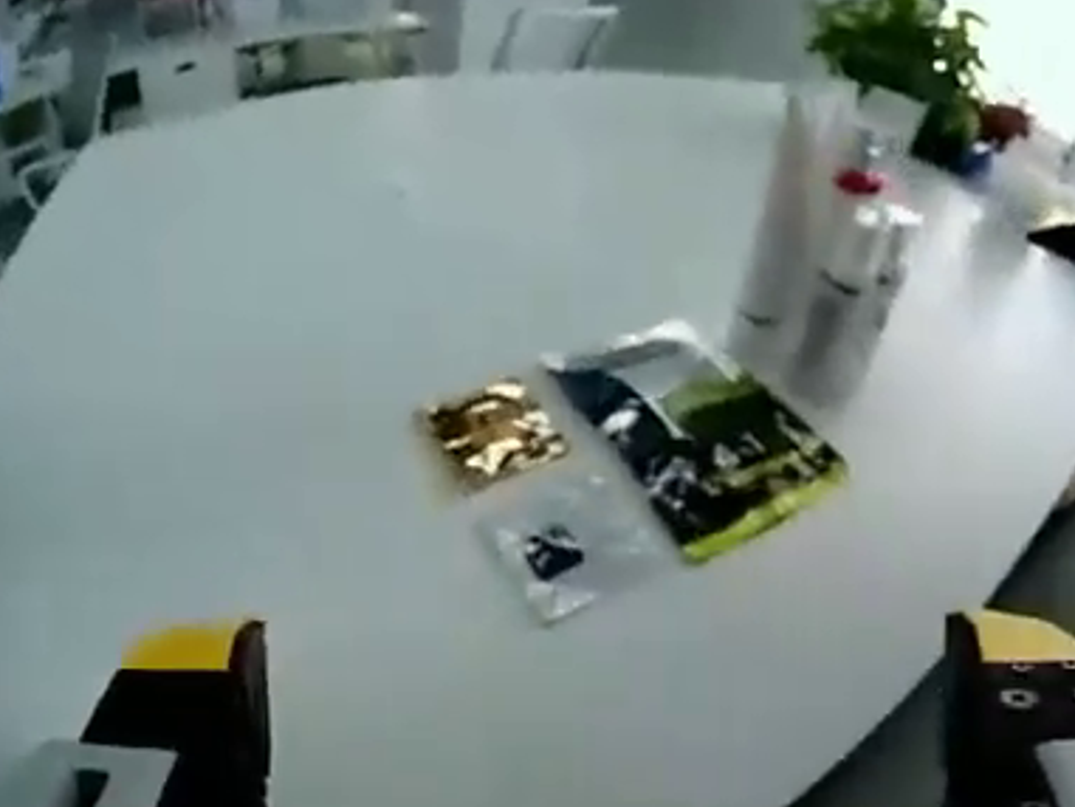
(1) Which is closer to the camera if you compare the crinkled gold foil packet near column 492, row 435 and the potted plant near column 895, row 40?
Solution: The crinkled gold foil packet.
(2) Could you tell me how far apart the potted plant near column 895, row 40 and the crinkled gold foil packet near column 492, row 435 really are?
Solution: 41.0 inches.
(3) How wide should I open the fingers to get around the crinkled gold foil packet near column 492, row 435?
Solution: 2.4 inches.
